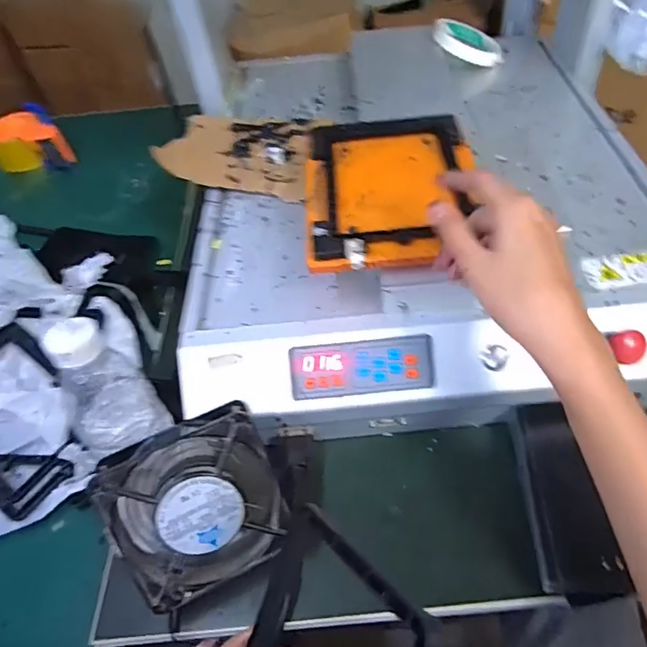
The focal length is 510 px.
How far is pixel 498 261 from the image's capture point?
0.30 m

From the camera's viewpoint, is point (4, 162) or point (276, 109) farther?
point (4, 162)

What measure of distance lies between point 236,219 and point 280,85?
277mm

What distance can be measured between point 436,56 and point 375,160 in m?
0.28

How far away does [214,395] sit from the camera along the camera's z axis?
0.42 meters

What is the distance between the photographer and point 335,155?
0.49 meters

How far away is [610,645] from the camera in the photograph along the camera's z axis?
0.42 metres

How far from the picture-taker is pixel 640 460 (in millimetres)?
269

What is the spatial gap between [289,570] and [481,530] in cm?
15.9

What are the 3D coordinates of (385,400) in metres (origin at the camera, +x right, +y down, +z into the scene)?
(0.053, 0.065, 0.424)

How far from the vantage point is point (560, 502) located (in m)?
0.38

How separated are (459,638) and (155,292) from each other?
0.79m

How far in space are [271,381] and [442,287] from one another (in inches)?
6.21

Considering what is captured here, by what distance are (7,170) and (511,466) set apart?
0.88 metres

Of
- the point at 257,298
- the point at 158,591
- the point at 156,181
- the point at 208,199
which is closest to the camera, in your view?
the point at 158,591

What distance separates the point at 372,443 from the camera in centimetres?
48.2

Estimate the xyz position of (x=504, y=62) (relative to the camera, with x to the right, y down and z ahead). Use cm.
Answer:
(24.5, -34.9, 67.9)

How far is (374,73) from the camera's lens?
627 millimetres

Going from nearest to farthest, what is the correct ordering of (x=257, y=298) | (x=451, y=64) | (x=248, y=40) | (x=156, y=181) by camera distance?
1. (x=257, y=298)
2. (x=451, y=64)
3. (x=156, y=181)
4. (x=248, y=40)

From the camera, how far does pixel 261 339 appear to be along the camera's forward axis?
0.42 metres

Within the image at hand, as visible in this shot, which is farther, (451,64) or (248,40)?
(248,40)

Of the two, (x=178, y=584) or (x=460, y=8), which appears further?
(x=460, y=8)

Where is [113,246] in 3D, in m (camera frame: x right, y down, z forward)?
(-0.273, -0.100, 0.701)
